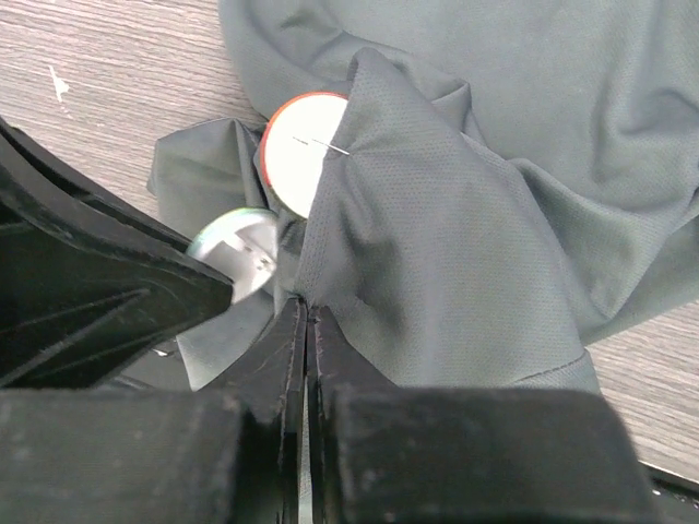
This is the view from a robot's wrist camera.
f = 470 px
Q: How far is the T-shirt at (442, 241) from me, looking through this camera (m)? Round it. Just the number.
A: 0.16
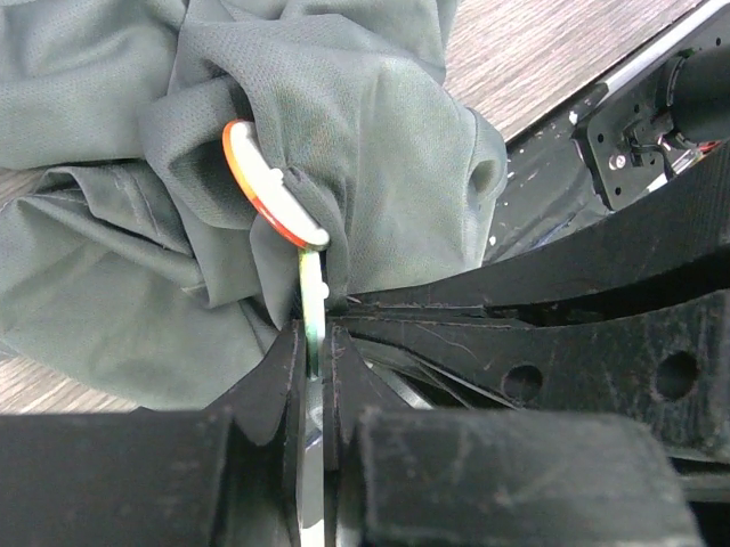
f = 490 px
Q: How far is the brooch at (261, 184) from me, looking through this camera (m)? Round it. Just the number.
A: 0.13
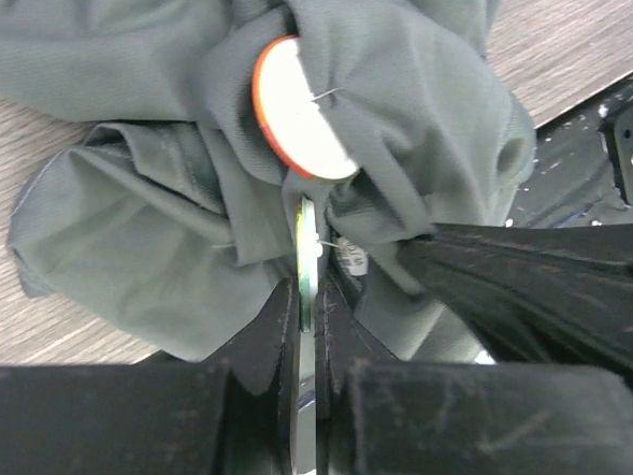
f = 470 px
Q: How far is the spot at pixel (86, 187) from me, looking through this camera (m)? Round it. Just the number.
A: 0.18
